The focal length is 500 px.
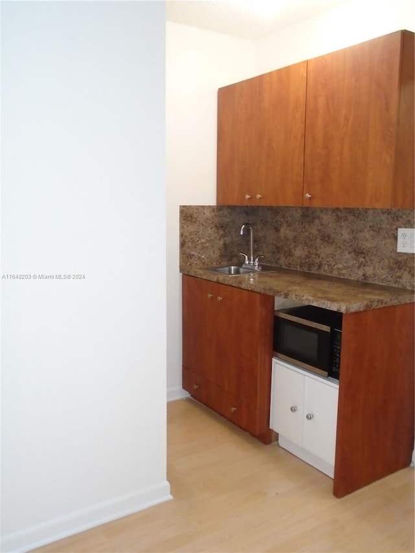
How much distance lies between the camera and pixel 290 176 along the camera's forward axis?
9.16 feet

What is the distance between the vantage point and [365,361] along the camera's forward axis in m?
2.27

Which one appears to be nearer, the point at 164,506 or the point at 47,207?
the point at 47,207

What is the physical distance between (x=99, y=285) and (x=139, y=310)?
0.21 meters

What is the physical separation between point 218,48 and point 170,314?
5.86ft

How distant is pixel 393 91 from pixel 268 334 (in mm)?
1327

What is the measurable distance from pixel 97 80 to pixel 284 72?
4.18 ft

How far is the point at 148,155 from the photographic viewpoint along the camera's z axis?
6.72 feet

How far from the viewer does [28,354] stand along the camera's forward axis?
1897 millimetres

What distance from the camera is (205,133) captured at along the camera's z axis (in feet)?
10.9

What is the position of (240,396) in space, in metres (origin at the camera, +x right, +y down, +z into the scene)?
(0.19, 0.69, 2.85)

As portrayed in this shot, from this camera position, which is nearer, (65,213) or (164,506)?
(65,213)

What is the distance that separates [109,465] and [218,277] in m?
1.25

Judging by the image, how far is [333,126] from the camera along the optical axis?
250 cm

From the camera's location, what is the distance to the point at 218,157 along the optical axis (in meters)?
3.35

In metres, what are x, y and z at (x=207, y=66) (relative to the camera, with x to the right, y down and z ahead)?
(0.00, -1.37, 3.25)

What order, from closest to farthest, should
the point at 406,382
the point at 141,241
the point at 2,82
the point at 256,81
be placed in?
the point at 2,82, the point at 141,241, the point at 406,382, the point at 256,81

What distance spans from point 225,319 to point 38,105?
5.24 feet

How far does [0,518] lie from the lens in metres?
1.92

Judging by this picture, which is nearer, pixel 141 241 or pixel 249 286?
pixel 141 241

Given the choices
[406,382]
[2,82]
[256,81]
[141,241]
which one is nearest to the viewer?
[2,82]

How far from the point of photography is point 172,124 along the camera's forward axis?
10.4 ft

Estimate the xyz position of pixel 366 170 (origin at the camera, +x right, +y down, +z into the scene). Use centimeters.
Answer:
(75, -50, 236)
